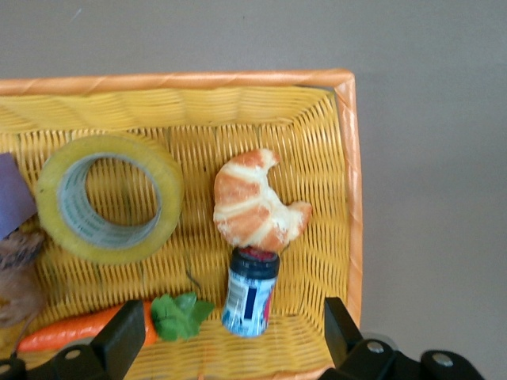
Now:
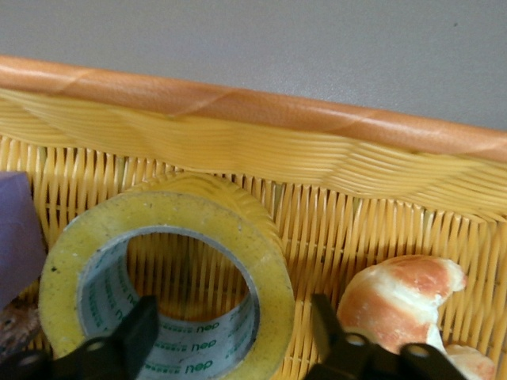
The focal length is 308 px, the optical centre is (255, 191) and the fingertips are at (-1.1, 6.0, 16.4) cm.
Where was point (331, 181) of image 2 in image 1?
[192, 119]
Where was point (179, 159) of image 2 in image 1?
[102, 124]
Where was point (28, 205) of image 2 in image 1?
[16, 171]
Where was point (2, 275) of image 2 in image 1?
[12, 208]
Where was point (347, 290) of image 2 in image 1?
[215, 179]
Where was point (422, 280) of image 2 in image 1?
[246, 160]
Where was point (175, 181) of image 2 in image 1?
[100, 135]
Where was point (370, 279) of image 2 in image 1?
[223, 168]
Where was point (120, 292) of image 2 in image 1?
[86, 212]
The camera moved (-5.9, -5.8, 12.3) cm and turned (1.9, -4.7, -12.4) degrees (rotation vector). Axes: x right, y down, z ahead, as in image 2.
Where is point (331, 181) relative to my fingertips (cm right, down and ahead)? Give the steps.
In image 1: (192, 119)
Lens distortion: small
Without the rotation = (192, 119) rotated by (-1.9, 4.7, 12.4) degrees = (234, 121)
Disparity in x = 234 − 331 = -97 px
Pixels from centre = 234 − 255 = -21 px
Depth = (focal length × move right − pixels from centre × move ahead) ÷ disparity = (308 × (-5.9) − (-21) × 12.3) ÷ (-97) = (-1817.2 − (-258.3)) ÷ (-97) = -1558.9 ÷ (-97) = 16.1 cm
Right of the camera = (x − centre x) × depth ÷ focal length = (331 − 255) × 16.1 ÷ 308 = 4.0 cm
Down from the camera = (y − centre y) × depth ÷ focal length = (181 − 191) × 16.1 ÷ 308 = -0.5 cm
Offset = (right, down, depth) − fingertips = (4.0, -0.5, 16.1) − (-1.1, 6.0, 16.4) = (5.1, -6.5, -0.3) cm
Between the fingers? no
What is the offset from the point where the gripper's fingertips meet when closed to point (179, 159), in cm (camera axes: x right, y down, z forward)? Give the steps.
In image 1: (102, 124)
Lens distortion: small
Without the rotation = (102, 124) rotated by (-1.9, 4.7, 12.4) degrees = (149, 109)
Disparity in y = 109 − 159 = -50 px
Pixels from centre = 109 − 191 = -82 px
Depth = (focal length × move down − pixels from centre × move ahead) ÷ disparity = (308 × (-5.8) − (-82) × 12.3) ÷ (-50) = (-1786.4 − (-1008.6)) ÷ (-50) = -777.8 ÷ (-50) = 15.6 cm
Right of the camera = (x − centre x) × depth ÷ focal length = (179 − 255) × 15.6 ÷ 308 = -3.8 cm
Down from the camera = (y − centre y) × depth ÷ focal length = (159 − 191) × 15.6 ÷ 308 = -1.6 cm
Offset = (right, down, depth) − fingertips = (-3.8, -1.6, 15.6) − (-1.1, 6.0, 16.4) = (-2.7, -7.6, -0.8) cm
Between the fingers? no
